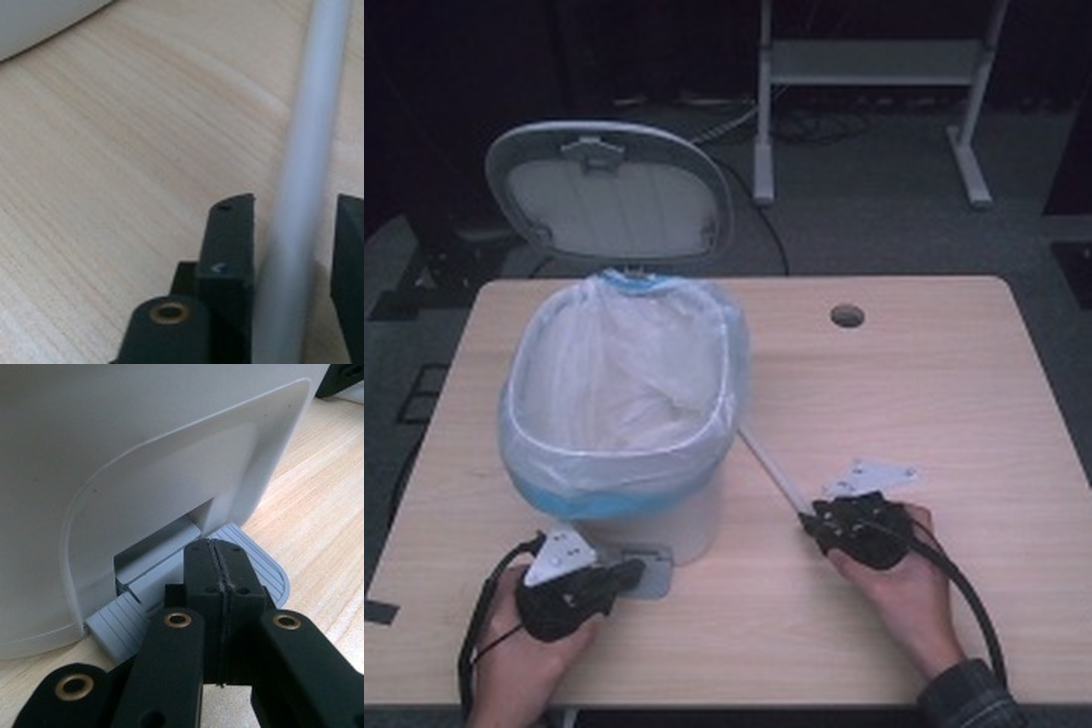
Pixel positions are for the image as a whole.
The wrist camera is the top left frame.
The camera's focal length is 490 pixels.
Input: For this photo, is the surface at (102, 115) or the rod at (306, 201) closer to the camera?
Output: That's the rod at (306, 201).
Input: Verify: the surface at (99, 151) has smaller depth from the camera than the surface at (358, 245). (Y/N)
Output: N
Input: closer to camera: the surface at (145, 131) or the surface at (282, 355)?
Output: The surface at (282, 355), by the look of it.
